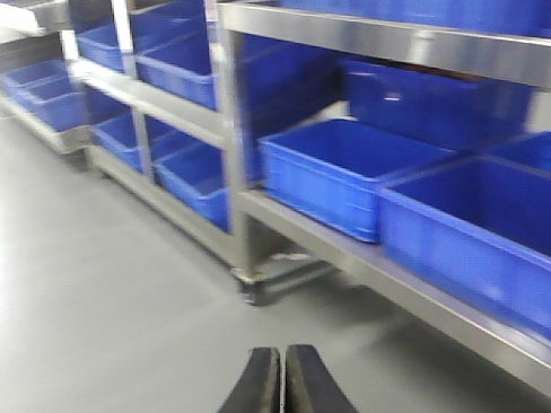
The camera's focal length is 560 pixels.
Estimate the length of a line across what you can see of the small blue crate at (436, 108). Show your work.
Actual size: about 48.8 cm
Endpoints: (346, 96), (524, 121)
Size in the image = sqrt((524 - 346)^2 + (121 - 96)^2) = 180 px
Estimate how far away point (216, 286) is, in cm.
186.7
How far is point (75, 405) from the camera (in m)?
1.399
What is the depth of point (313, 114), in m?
1.701
